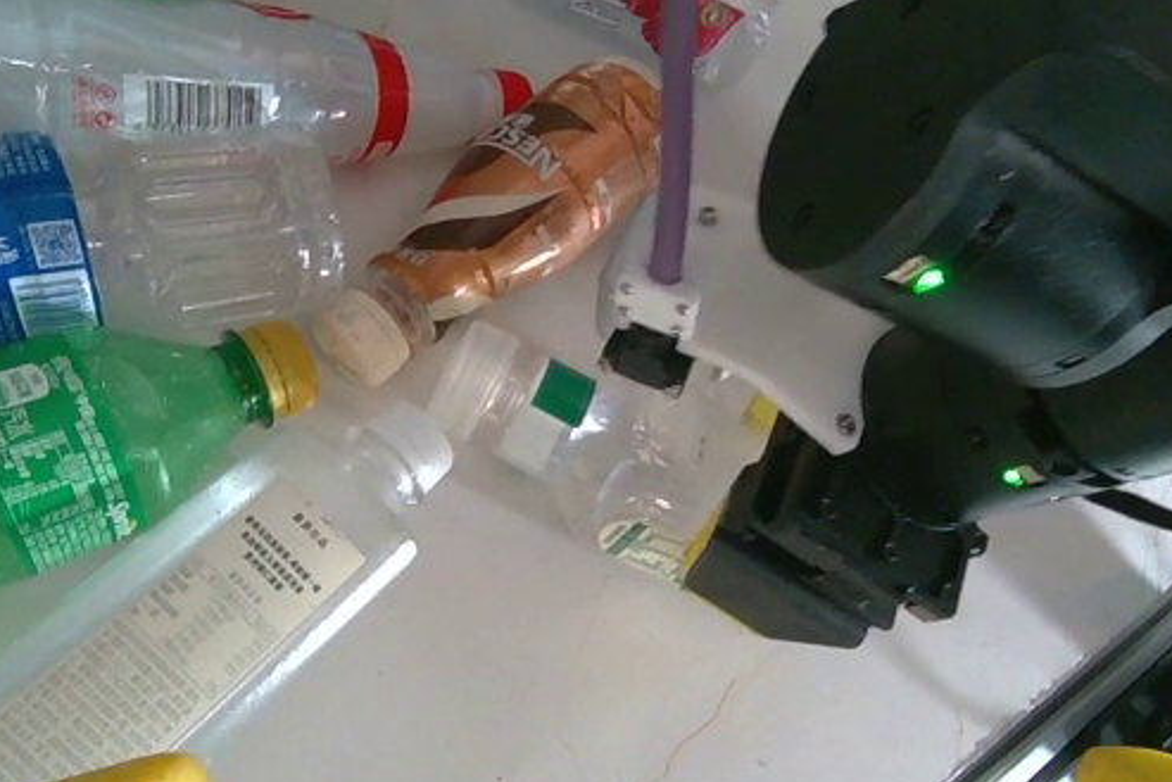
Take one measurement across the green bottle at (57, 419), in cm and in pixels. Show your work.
True size: about 5.7 cm
Opposite edges: (27, 341), (107, 544)
Size in the image = sqrt((107 - 27)^2 + (544 - 341)^2) = 218 px
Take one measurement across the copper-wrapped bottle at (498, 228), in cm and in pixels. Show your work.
True size: about 5.0 cm
Opposite edges: (452, 169), (539, 279)
Size in the image = sqrt((539 - 452)^2 + (279 - 169)^2) = 140 px
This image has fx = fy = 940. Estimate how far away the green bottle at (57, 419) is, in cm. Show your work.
Distance = focal length * true size / size in the image = 940 * 5.7 / 218 = 24.6 cm
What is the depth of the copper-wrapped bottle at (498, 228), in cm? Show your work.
Distance = focal length * true size / size in the image = 940 * 5.0 / 140 = 33.6 cm
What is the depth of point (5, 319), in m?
0.25
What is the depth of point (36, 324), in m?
0.25
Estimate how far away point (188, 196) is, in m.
0.27
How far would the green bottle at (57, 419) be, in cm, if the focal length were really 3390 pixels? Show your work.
Distance = focal length * true size / size in the image = 3390 * 5.7 / 218 = 88.6 cm
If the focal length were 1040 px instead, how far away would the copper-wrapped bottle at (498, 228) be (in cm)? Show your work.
Distance = focal length * true size / size in the image = 1040 * 5.0 / 140 = 37.1 cm
